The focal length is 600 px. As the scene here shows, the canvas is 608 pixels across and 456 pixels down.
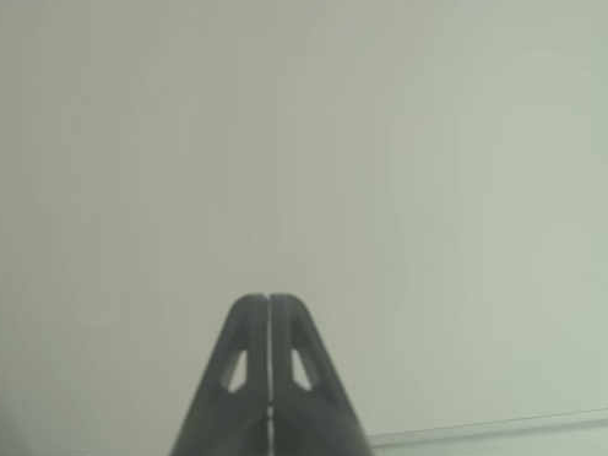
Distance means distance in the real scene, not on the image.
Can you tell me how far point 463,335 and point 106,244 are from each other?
0.55 metres

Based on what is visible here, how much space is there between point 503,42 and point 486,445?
0.67 metres

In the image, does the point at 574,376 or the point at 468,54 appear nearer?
the point at 468,54

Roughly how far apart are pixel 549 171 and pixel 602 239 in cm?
14.5

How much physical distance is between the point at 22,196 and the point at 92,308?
0.19 meters

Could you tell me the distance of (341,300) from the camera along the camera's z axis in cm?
87.5

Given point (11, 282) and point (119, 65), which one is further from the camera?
point (11, 282)

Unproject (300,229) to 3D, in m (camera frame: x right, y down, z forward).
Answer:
(-0.001, 0.004, 0.814)

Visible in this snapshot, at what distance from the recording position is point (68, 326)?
843 mm

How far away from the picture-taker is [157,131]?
73.1 cm

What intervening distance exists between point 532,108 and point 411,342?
1.254 ft

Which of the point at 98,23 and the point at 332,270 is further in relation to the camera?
the point at 332,270

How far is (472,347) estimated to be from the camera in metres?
0.93

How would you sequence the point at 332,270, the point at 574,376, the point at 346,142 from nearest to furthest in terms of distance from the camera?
the point at 346,142
the point at 332,270
the point at 574,376

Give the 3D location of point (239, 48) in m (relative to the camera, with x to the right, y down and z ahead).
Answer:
(-0.071, -0.204, 0.697)

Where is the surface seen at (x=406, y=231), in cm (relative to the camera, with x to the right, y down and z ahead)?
(14.3, 0.6, 83.2)

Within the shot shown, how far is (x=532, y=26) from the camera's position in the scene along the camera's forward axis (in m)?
0.71

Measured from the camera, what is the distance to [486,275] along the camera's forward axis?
0.88 m

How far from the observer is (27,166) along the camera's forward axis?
730 mm

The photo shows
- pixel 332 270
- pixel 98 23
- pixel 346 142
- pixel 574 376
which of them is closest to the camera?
pixel 98 23

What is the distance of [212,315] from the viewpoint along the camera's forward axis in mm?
864

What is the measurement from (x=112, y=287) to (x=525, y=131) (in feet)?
1.92

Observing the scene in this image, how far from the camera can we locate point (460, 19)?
0.71 meters
